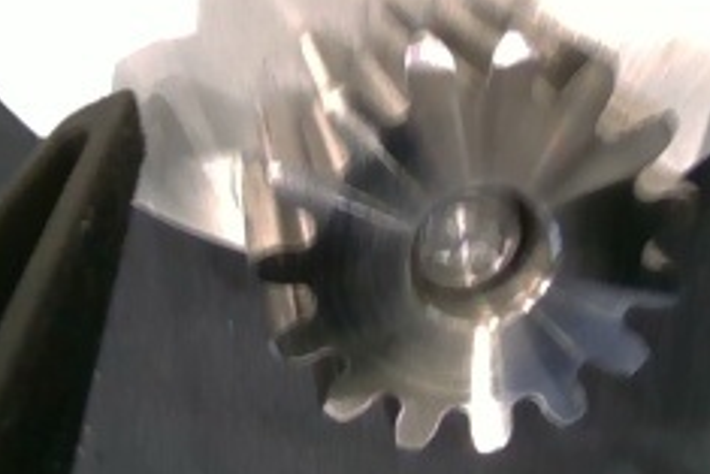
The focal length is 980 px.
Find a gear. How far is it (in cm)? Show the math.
Pixel: (454, 221)
Opposite edges: (265, 149), (633, 310)
Size in the image = √((633 − 265)² + (310 − 149)²) = 402 px
Physical size ≈ 4.5 cm
Distance from the camera = focal length × physical size / size in the image = 980 × 4.5 / 402 = 11.0 cm
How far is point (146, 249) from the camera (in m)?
0.14
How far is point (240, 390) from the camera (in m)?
0.15
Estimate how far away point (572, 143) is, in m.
0.11
